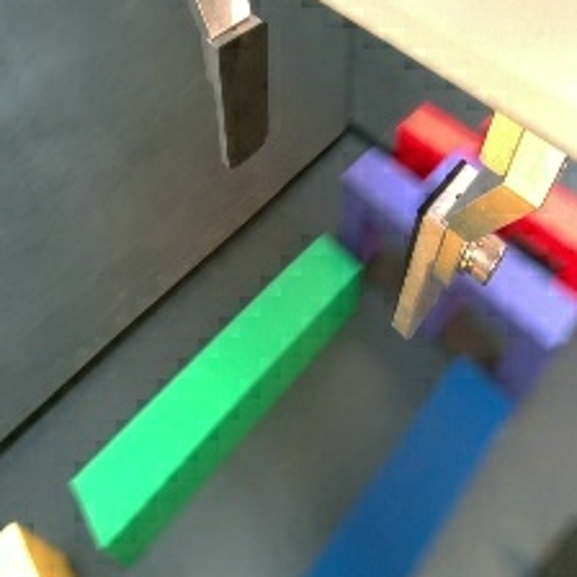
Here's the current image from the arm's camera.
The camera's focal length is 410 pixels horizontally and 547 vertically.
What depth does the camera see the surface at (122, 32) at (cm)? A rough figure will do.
Its depth is about 30 centimetres.
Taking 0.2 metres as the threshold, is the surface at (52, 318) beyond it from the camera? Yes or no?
Yes
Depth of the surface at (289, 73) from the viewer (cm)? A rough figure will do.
Maybe 37 centimetres.
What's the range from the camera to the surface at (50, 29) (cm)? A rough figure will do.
Looks like 28 centimetres.
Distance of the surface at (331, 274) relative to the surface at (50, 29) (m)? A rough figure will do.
Close to 0.23 metres.
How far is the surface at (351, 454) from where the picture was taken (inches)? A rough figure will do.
Somewhere near 10 inches.
